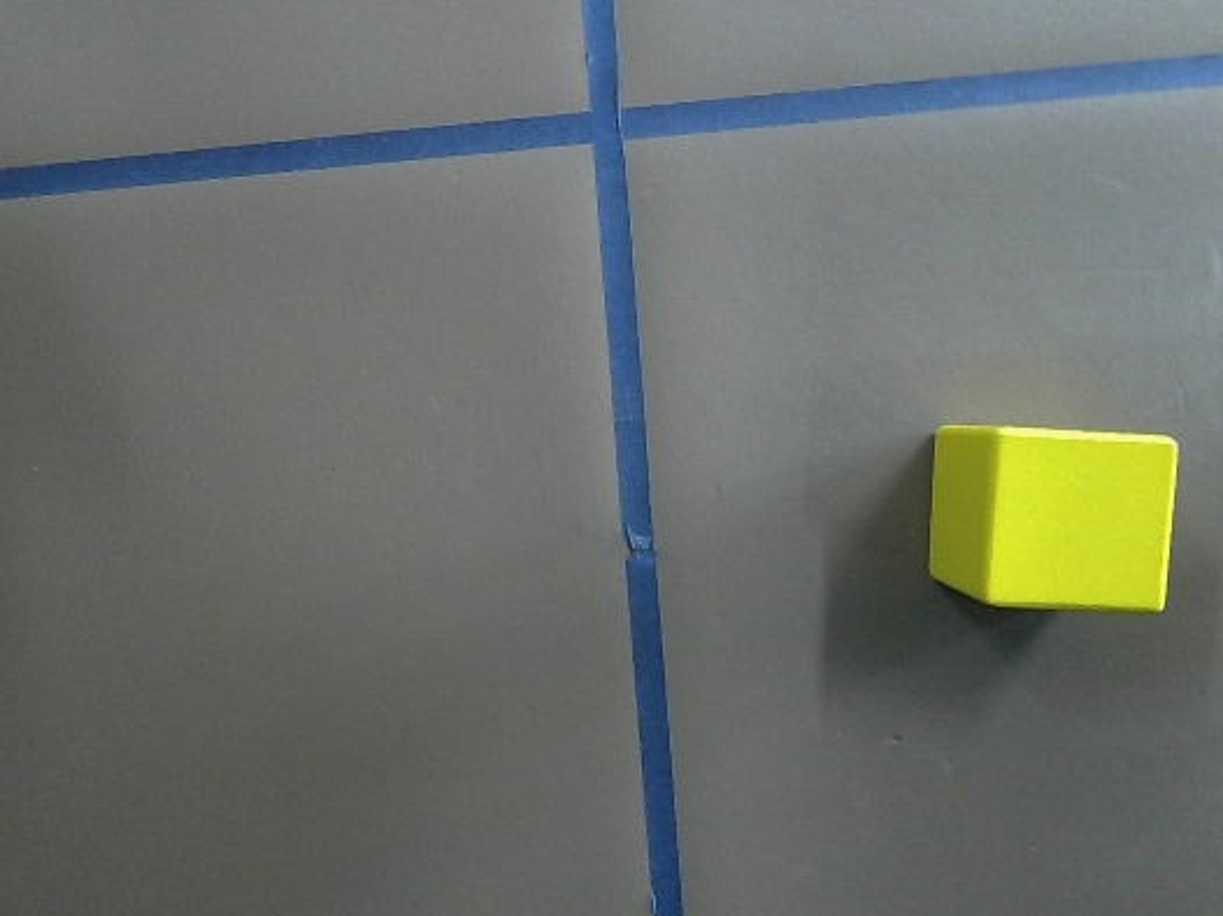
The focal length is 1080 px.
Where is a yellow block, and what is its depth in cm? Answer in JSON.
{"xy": [1049, 519], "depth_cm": 29.4}
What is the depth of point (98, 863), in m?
0.362
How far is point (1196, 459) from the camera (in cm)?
34.0
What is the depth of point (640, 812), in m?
0.353
